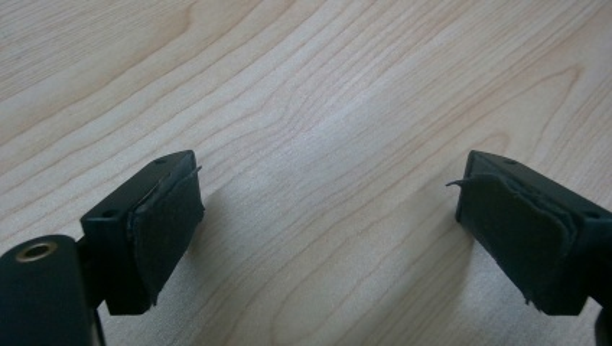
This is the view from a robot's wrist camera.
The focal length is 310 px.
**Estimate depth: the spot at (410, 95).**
~12.1 cm.

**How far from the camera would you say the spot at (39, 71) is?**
~12.5 cm.

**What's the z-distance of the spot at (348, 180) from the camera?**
~10.6 cm.

